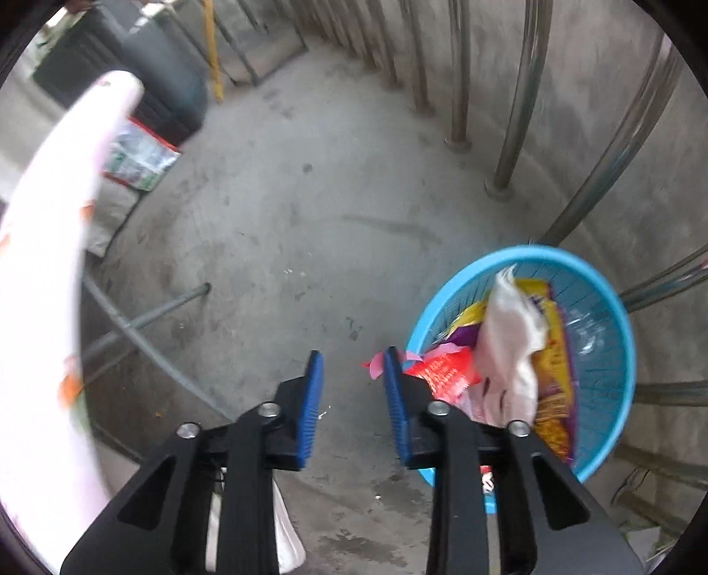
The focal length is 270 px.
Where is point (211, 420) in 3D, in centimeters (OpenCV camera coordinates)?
(-30.2, 27.9, 48.2)

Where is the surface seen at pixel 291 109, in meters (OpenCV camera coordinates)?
(-0.182, -0.548, 0.679)

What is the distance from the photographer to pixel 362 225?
510mm

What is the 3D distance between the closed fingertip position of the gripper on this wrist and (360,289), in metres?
0.351

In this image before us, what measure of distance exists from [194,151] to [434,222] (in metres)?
0.845

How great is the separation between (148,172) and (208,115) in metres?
0.344

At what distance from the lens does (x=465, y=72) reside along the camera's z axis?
1.090 ft

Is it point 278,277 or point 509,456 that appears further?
point 278,277

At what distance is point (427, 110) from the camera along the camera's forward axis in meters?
0.557

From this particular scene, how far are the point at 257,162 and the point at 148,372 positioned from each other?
2.111 ft

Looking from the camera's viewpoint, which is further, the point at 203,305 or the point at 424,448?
the point at 203,305

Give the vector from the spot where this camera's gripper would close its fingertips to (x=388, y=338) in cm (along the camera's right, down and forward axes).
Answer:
(5.9, 4.1, 31.4)

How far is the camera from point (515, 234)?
0.434 m

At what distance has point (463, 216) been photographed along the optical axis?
18.41 inches

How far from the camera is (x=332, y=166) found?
57.1 cm

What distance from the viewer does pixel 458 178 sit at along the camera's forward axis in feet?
1.608

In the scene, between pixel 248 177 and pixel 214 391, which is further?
pixel 248 177

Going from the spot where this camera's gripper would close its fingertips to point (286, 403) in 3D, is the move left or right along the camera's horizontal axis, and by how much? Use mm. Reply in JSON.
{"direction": "left", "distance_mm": 23}

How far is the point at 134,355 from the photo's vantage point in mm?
592

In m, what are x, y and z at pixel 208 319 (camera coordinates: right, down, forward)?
(-0.317, 0.063, 0.542)

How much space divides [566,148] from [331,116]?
0.574 m

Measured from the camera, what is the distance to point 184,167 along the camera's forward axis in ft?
2.437

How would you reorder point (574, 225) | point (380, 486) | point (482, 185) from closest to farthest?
point (574, 225), point (380, 486), point (482, 185)

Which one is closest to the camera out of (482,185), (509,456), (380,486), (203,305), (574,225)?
(509,456)

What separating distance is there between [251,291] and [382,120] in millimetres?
513

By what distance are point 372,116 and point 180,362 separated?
0.768 metres

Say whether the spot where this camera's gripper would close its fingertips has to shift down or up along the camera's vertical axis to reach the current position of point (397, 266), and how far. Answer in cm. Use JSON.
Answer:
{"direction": "up", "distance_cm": 8.0}
